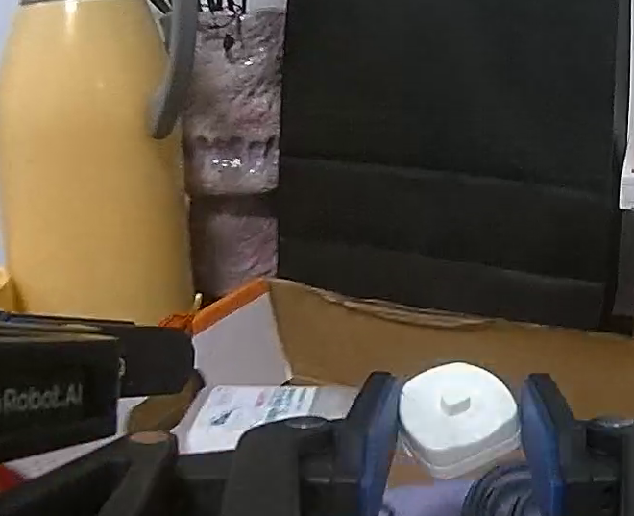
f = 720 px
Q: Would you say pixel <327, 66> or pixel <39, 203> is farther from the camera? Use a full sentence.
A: Of pixel <327, 66> and pixel <39, 203>, the camera is farther from pixel <327, 66>.
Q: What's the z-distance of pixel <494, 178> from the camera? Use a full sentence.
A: Pixel <494, 178> appears at a camera distance of 18.3 in.
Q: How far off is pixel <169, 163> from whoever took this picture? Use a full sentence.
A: Seen from the camera, pixel <169, 163> lies at a depth of 18.6 in.
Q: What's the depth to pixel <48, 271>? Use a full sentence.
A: Pixel <48, 271> has a depth from the camera of 17.8 in.
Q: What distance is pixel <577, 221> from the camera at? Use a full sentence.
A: In camera coordinates, pixel <577, 221> has a depth of 17.3 in.
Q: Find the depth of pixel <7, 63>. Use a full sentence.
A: The distance from the camera to pixel <7, 63> is 17.3 in.
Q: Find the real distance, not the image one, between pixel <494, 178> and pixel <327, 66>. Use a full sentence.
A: The vector from pixel <494, 178> to pixel <327, 66> has a length of 5.8 in.
